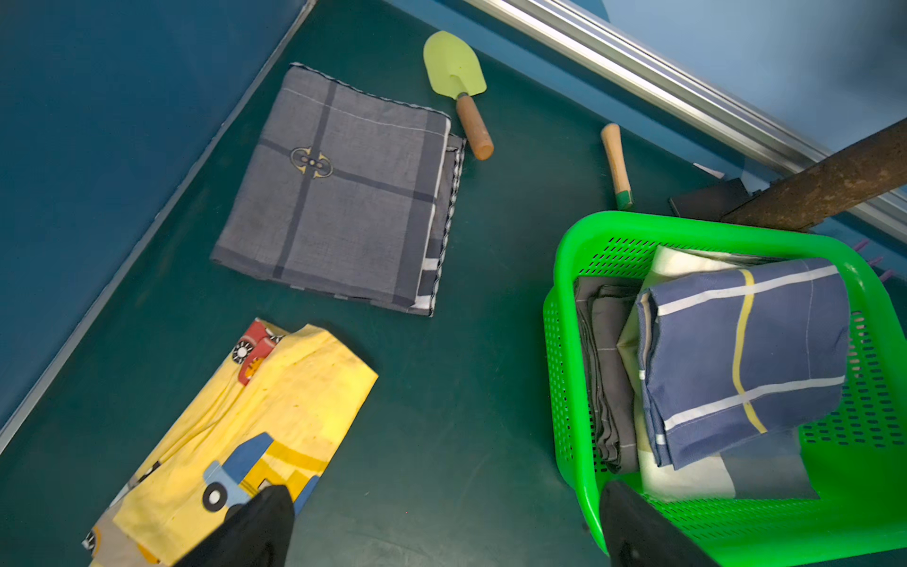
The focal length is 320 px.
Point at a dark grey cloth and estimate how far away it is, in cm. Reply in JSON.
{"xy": [332, 213], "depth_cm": 31.3}
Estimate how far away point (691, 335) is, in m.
0.277
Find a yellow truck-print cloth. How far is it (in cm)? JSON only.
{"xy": [260, 432], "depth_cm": 25.5}
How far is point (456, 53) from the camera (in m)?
0.392
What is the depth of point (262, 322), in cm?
27.9
